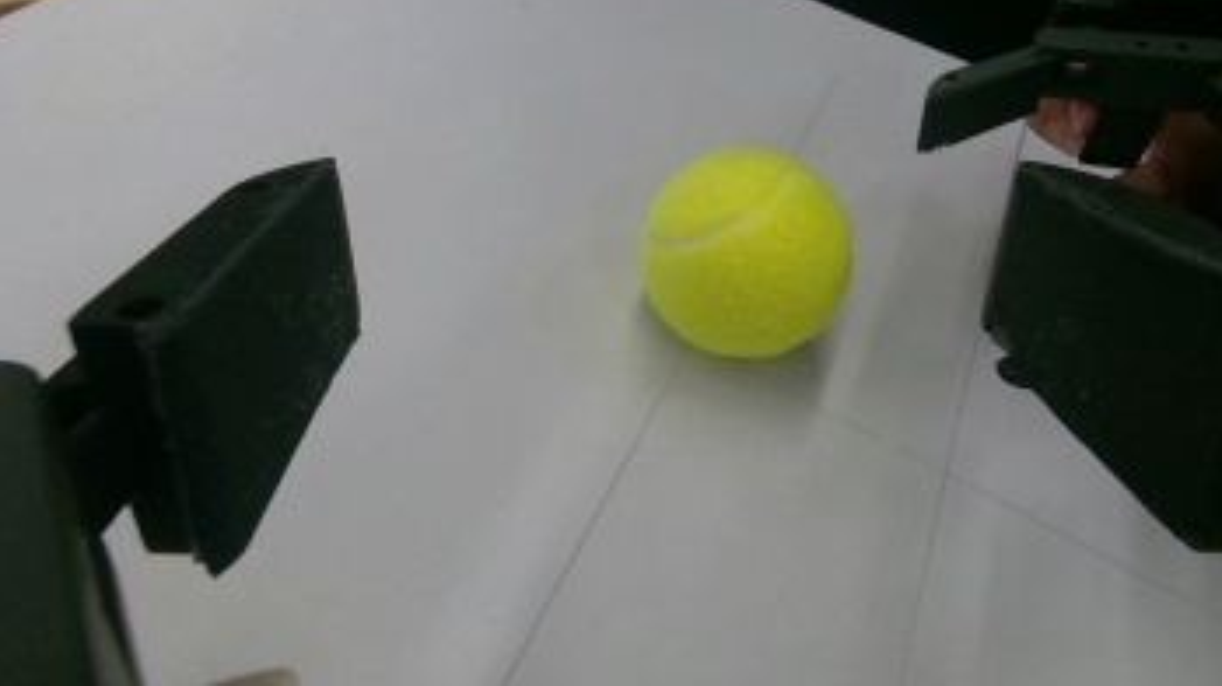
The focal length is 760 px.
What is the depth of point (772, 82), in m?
0.369
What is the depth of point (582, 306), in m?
0.263
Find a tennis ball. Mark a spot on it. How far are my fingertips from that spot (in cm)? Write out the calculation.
Where the fingertips would meet: at (655, 233), depth: about 10.8 cm
Tennis ball: at (751, 239), depth: about 21.5 cm
Forward = object depth - fingertip depth = 21.5 - 10.8 = 10.7 cm
Right of the fingertips: about 3.2 cm
Down from the fingertips: about -0.3 cm
Total distance = sqrt(forward^2 + right^2 + down^2) = sqrt(10.7^2 + 3.2^2 + (-0.3)^2) = 11.2 cm
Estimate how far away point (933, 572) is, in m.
0.223
